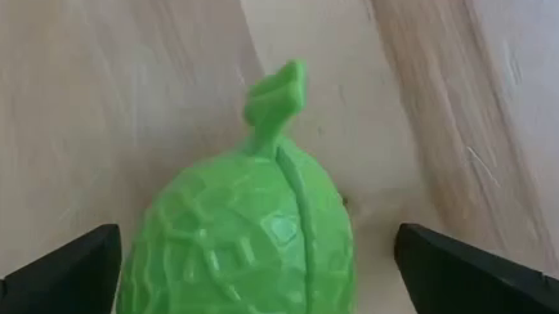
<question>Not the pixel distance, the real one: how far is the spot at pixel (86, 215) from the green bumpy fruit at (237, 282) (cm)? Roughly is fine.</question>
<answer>The actual distance between the spot at pixel (86, 215) and the green bumpy fruit at (237, 282) is close to 6 cm.</answer>
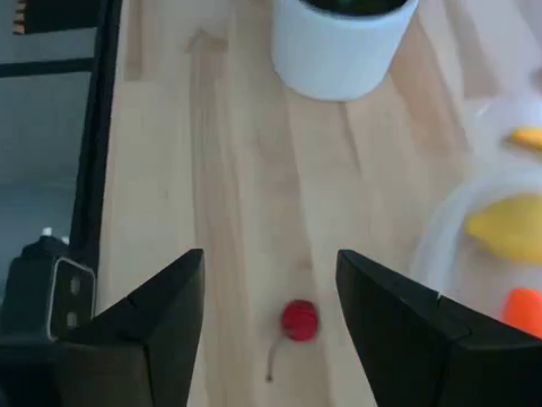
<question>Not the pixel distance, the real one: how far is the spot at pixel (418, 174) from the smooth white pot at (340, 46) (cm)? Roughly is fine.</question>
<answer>The actual distance between the spot at pixel (418, 174) and the smooth white pot at (340, 46) is close to 11 cm.</answer>
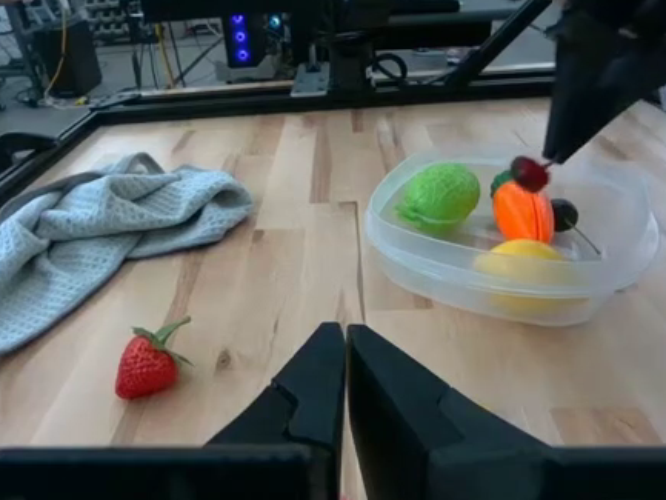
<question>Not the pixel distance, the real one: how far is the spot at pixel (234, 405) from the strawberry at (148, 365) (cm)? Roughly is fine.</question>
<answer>The actual distance between the spot at pixel (234, 405) and the strawberry at (148, 365) is close to 5 cm.</answer>
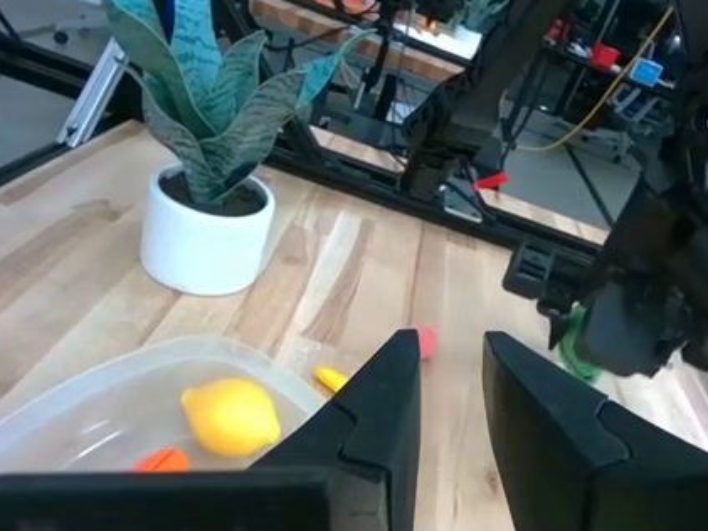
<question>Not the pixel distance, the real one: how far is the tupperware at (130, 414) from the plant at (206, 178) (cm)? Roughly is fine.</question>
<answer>The actual distance between the tupperware at (130, 414) and the plant at (206, 178) is close to 18 cm.</answer>
